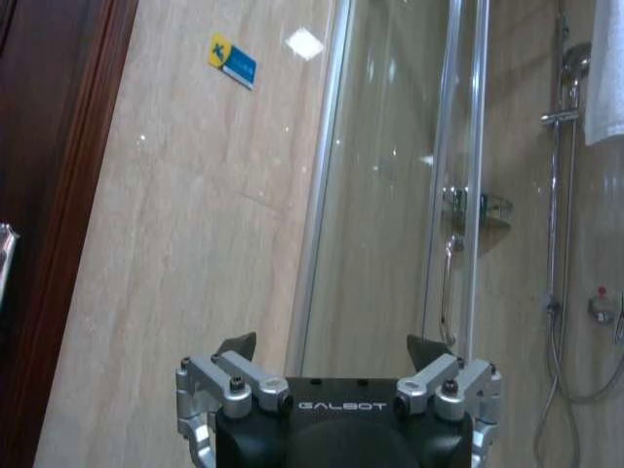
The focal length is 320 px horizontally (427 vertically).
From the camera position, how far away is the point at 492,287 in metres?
1.24

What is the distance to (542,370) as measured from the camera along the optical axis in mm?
1072

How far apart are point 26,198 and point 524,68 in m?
1.65

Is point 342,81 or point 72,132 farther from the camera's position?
point 342,81

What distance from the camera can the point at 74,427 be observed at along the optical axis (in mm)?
581

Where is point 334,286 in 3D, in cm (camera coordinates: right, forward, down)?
(5.0, 85.4, 9.4)

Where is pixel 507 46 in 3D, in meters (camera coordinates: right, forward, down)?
(0.831, 1.379, -0.628)

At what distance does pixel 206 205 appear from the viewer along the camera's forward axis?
733 millimetres

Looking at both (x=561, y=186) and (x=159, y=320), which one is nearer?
(x=159, y=320)

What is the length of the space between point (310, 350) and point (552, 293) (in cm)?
86.6

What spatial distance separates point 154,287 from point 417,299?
0.54m

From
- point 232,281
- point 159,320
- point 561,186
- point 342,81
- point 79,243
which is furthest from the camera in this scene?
point 561,186

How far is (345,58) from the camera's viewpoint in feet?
3.16

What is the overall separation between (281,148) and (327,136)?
0.15m

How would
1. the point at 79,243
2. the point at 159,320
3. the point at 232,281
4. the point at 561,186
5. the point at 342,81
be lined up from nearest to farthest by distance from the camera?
the point at 79,243, the point at 159,320, the point at 232,281, the point at 342,81, the point at 561,186

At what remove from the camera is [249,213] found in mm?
796

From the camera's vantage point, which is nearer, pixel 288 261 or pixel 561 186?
pixel 288 261

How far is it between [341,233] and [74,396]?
636 millimetres

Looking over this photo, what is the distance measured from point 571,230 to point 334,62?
0.91 meters

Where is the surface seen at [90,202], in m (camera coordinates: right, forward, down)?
(-0.418, 0.589, -0.051)

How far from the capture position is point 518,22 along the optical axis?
135.1 cm

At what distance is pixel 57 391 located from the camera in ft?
1.86

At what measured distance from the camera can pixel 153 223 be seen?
66.7cm
